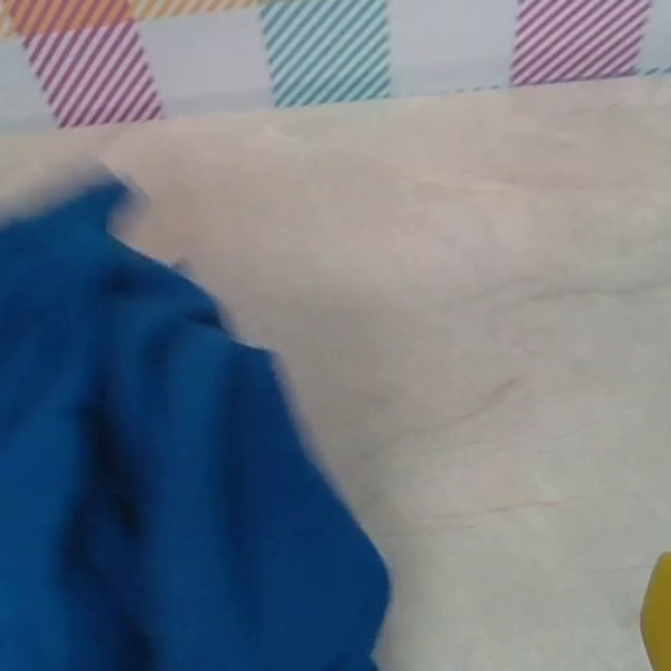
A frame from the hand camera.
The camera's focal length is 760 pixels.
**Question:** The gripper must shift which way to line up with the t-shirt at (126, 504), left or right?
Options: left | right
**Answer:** left

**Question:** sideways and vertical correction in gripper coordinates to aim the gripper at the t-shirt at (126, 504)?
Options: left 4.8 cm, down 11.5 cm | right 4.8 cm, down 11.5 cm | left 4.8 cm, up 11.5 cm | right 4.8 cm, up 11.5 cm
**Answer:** left 4.8 cm, down 11.5 cm

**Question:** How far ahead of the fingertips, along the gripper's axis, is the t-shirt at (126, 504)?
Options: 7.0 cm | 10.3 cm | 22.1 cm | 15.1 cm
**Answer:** 15.1 cm

